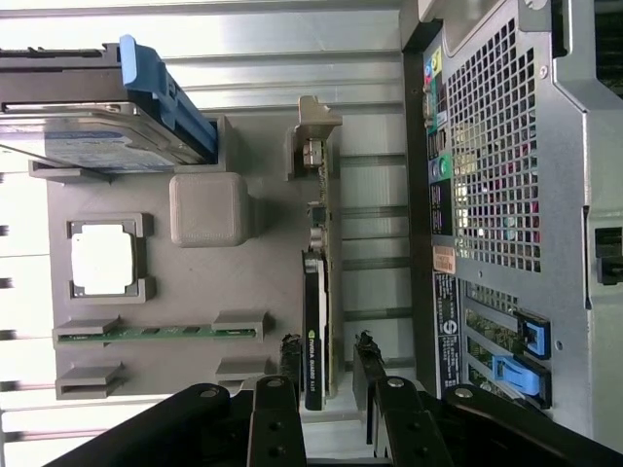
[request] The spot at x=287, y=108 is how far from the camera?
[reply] 29.2 cm
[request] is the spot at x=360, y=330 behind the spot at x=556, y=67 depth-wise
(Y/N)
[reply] Y
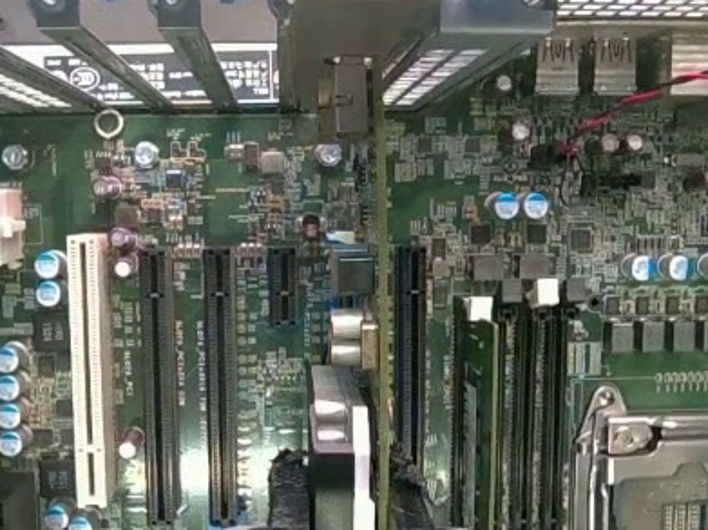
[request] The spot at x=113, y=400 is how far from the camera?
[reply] 22.6 cm
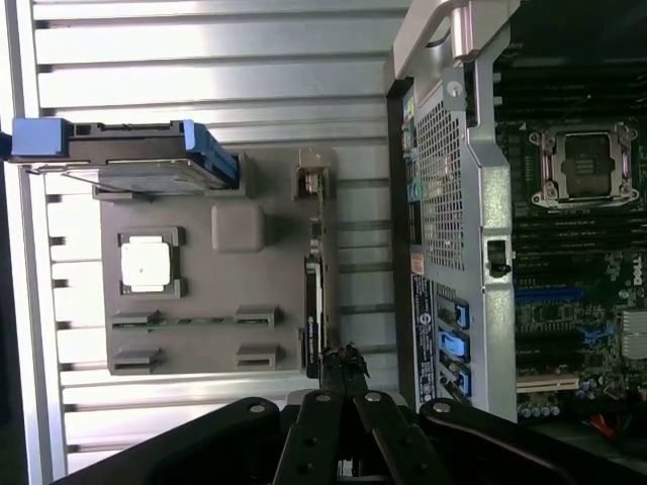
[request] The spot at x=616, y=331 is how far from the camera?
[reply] 36.8 cm
